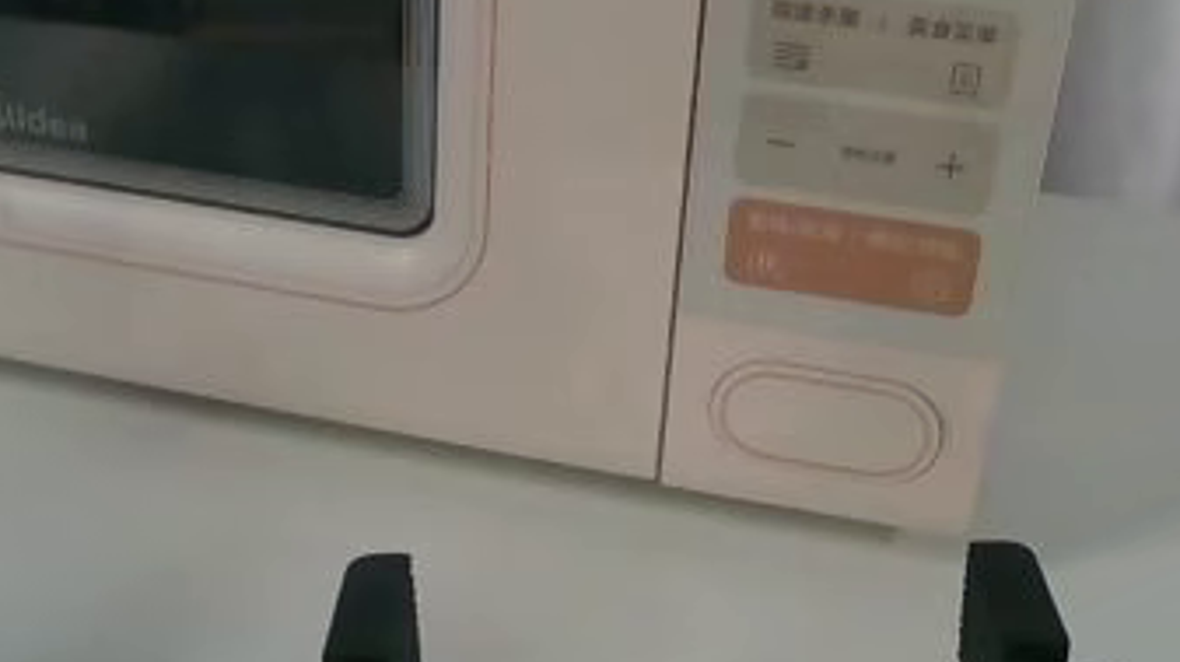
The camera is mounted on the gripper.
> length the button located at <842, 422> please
Best guess, 5.6 centimeters.
